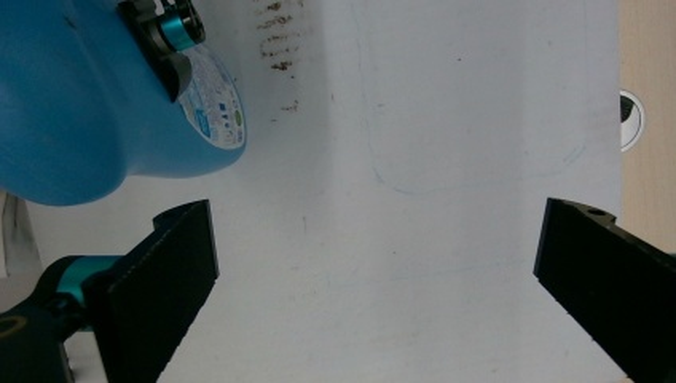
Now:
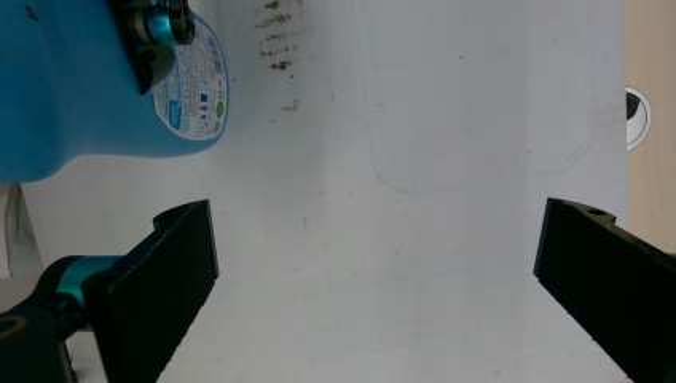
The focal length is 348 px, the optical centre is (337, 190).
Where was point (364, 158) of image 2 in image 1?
[363, 158]
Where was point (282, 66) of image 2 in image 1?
[283, 66]
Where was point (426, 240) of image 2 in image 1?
[424, 239]
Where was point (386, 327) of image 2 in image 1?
[384, 327]
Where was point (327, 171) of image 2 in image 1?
[327, 171]
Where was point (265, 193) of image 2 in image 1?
[265, 193]
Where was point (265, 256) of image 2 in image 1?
[264, 255]
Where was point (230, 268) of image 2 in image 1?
[230, 268]
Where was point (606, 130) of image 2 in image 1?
[601, 132]
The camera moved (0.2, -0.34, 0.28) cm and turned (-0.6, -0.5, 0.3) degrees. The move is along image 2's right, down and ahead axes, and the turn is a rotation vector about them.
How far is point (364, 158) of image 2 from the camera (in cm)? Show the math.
Match in image 1: (363, 158)
Lens distortion: small
With the camera's turn undone = (363, 158) rotated by (0.6, 0.5, -0.3) degrees = (366, 154)
Shift in y = 154 - 158 = -4 px, too small to triangulate
Estimated depth ≈ 28.4 cm
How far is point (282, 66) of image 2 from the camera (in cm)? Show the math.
Match in image 1: (283, 66)
Lens distortion: small
With the camera's turn undone = (283, 66) rotated by (0.6, 0.5, -0.3) degrees = (285, 62)
Shift in y = 62 - 66 = -4 px, too small to triangulate
Estimated depth ≈ 27.5 cm
